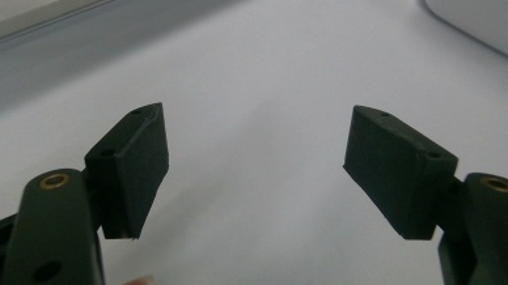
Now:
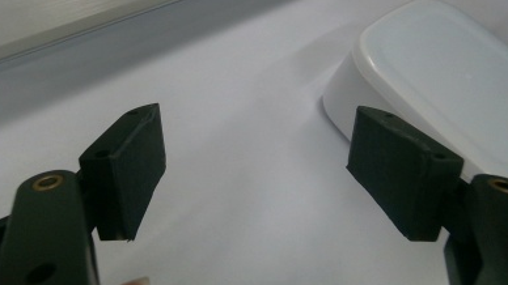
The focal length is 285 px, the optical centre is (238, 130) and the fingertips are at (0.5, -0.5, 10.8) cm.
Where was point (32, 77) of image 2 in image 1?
[40, 55]
